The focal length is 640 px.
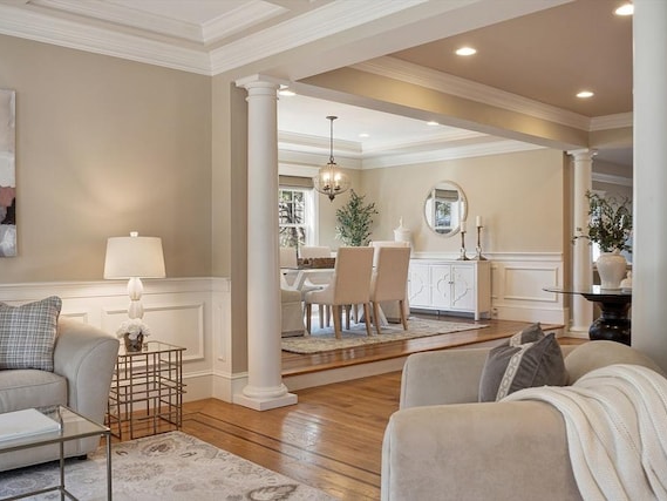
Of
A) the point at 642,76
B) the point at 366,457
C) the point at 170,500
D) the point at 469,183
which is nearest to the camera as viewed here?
the point at 642,76

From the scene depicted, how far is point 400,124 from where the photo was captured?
8091 mm

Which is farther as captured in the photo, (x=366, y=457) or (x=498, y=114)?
(x=498, y=114)

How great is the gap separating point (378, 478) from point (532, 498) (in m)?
1.77

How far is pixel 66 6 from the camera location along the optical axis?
3844 mm

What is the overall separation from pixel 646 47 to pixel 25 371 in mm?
3068

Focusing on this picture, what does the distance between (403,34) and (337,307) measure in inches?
147

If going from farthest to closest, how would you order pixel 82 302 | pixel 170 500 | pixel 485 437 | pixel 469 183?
pixel 469 183
pixel 82 302
pixel 170 500
pixel 485 437

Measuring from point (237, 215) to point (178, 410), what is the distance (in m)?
1.39

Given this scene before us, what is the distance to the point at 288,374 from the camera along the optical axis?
488cm

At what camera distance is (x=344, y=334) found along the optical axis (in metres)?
7.06

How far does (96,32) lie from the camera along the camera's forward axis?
414cm

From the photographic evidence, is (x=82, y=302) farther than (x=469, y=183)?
No

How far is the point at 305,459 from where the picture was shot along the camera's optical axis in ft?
11.1

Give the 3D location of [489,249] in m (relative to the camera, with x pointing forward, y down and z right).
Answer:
(8.85, -0.02, 2.14)

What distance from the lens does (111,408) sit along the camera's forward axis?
14.0 feet

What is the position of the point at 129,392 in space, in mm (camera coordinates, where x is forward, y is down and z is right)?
(4273, 941, -1353)

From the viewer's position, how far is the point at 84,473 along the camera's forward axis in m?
3.15

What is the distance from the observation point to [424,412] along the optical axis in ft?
4.73

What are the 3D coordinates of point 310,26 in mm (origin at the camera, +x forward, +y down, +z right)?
(3938, -1369, -143)

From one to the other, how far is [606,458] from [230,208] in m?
3.50

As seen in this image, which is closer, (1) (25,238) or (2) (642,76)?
(2) (642,76)

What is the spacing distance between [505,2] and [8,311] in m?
3.00
